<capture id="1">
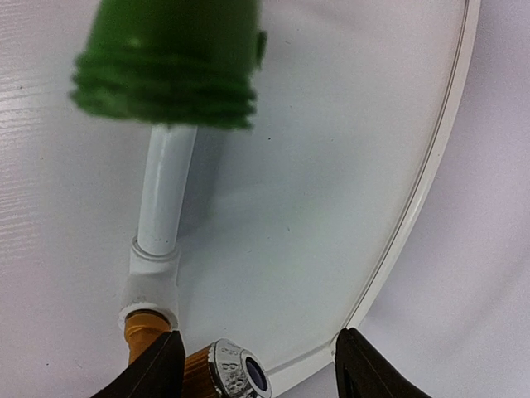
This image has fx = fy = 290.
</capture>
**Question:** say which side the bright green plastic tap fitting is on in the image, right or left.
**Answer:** Left

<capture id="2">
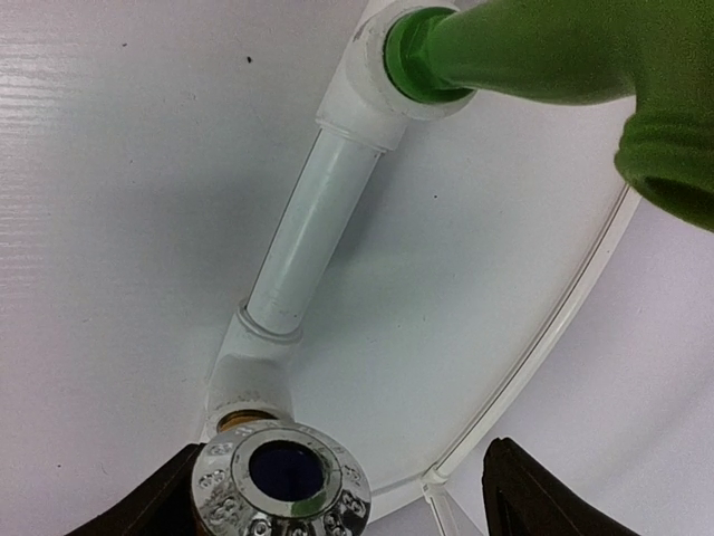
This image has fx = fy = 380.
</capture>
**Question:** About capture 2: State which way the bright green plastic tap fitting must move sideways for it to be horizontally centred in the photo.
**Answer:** Left

